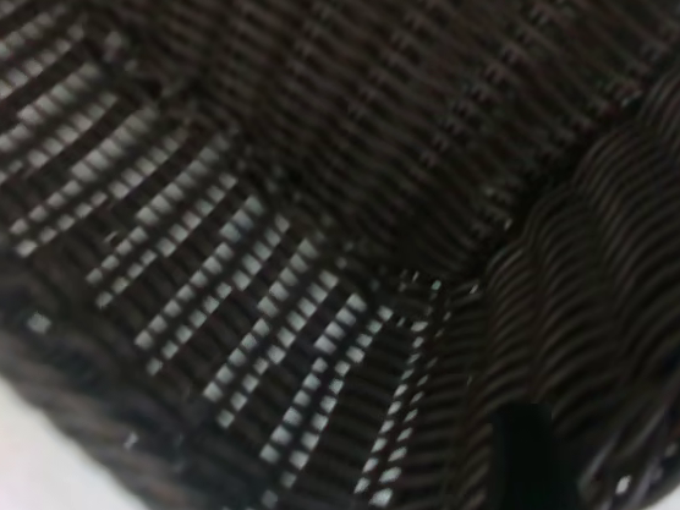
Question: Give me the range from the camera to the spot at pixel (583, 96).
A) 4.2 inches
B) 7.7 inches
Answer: B

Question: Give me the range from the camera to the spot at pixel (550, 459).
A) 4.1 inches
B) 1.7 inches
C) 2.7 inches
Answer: A

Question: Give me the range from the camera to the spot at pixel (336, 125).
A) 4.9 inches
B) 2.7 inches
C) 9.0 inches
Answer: C

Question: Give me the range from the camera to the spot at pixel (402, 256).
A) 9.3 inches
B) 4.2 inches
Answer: A

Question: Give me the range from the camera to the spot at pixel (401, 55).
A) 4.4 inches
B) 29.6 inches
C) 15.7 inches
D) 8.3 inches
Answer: D

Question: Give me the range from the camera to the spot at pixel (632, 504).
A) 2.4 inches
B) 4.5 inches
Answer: B

